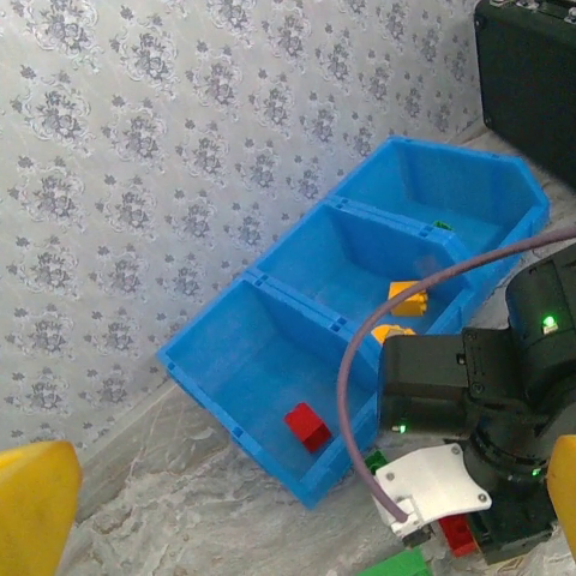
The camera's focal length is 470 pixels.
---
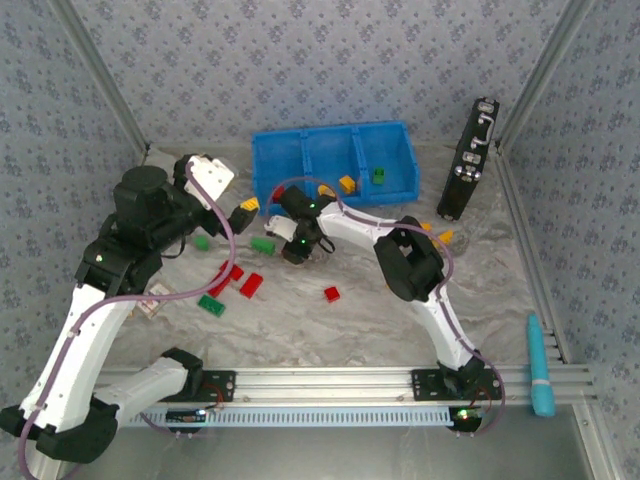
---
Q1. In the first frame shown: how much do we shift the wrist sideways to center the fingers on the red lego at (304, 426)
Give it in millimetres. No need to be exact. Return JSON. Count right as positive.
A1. {"right_mm": -6}

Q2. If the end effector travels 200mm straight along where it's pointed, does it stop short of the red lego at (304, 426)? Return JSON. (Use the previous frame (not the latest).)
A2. {"result": true}

